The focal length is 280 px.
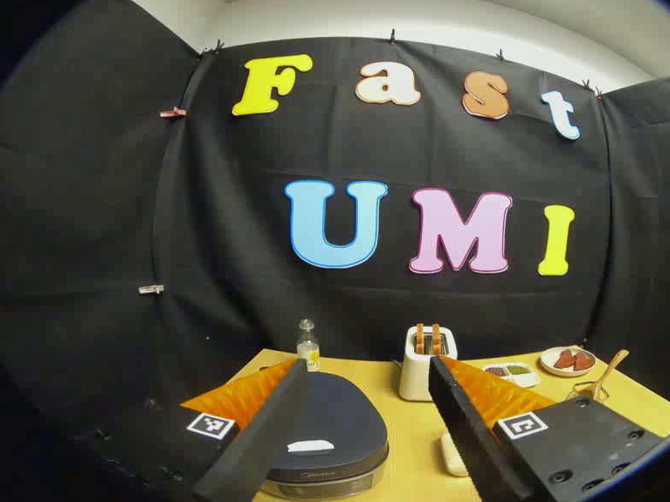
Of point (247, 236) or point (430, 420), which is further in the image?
point (247, 236)

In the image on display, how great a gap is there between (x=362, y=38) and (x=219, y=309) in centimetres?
134.4

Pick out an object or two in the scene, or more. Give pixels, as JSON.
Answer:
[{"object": "closed rice cooker", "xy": [326, 444]}]

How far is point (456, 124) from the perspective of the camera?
30.82 inches

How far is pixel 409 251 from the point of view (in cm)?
84.0

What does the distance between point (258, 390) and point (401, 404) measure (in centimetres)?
61.7

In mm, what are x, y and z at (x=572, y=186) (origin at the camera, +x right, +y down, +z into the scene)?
(898, -268, 727)

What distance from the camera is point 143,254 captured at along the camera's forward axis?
0.805m

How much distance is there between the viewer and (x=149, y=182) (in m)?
0.807

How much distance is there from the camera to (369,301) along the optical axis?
0.860 m

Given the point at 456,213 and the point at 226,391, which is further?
the point at 456,213

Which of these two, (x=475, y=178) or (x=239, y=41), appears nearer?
(x=475, y=178)

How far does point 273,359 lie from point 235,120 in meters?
0.974

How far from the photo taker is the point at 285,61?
2.783 feet

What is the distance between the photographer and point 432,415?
0.511 m

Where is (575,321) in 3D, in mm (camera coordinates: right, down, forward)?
(943, 350, 748)

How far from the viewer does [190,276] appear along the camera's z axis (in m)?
0.902

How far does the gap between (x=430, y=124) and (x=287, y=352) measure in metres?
1.022
